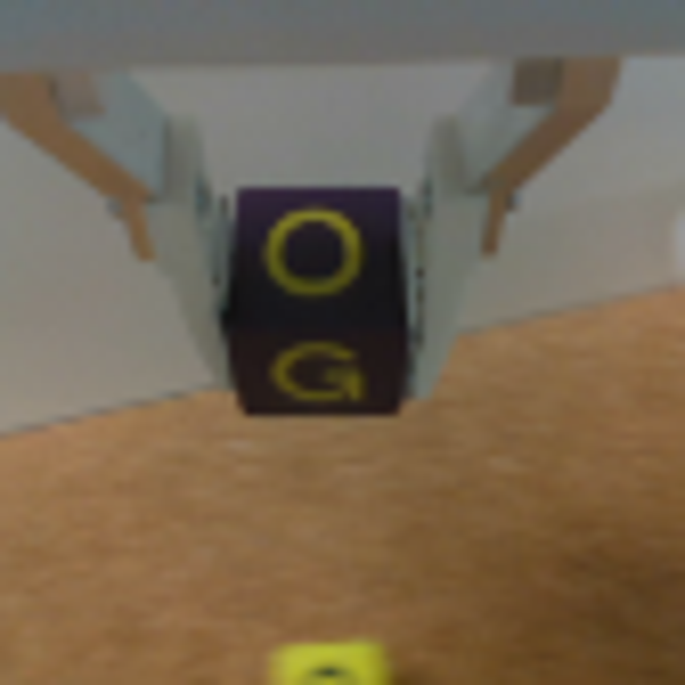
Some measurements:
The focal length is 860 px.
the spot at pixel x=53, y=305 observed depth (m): 0.40
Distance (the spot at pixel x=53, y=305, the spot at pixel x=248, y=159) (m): 0.12
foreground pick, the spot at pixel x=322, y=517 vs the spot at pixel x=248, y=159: spot at pixel x=322, y=517
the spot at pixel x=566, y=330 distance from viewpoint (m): 0.40
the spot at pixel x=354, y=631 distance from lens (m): 0.32
